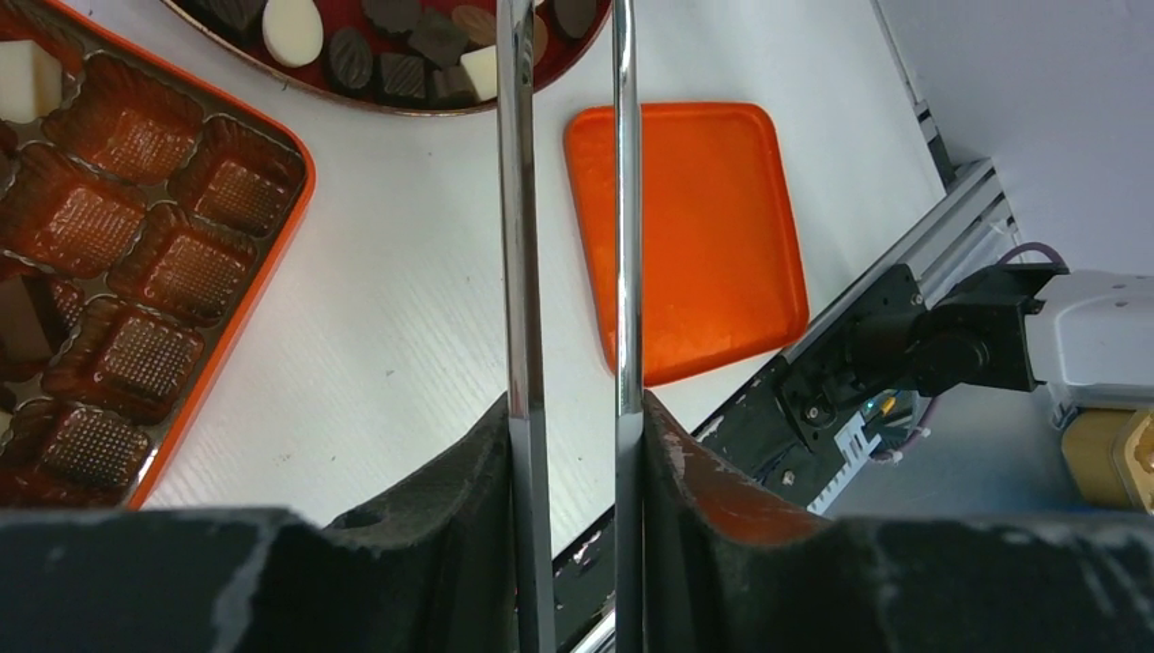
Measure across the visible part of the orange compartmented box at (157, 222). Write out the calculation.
Actual size: about 16.5 cm
Edges: (157, 59), (157, 476)
Apparent size = 476 - 59 = 417 px
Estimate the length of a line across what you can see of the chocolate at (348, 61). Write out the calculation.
Actual size: about 2.3 cm
Edges: (324, 61), (372, 61)
Apparent size = 372 - 324 = 48 px
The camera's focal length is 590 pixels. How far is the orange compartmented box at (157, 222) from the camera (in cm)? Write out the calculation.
Distance from the camera = focal length * actual size / apparent size = 590 * 16.5 / 417 = 23.3 cm
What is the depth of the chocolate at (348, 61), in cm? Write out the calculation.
Distance from the camera = focal length * actual size / apparent size = 590 * 2.3 / 48 = 28.3 cm
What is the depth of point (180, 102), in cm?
24.5
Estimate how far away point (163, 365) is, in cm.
26.1
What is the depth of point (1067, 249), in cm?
62.6
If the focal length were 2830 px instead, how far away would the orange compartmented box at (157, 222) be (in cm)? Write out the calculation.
Distance from the camera = focal length * actual size / apparent size = 2830 * 16.5 / 417 = 112.0 cm
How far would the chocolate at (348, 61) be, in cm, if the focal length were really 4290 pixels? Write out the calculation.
Distance from the camera = focal length * actual size / apparent size = 4290 * 2.3 / 48 = 205.6 cm
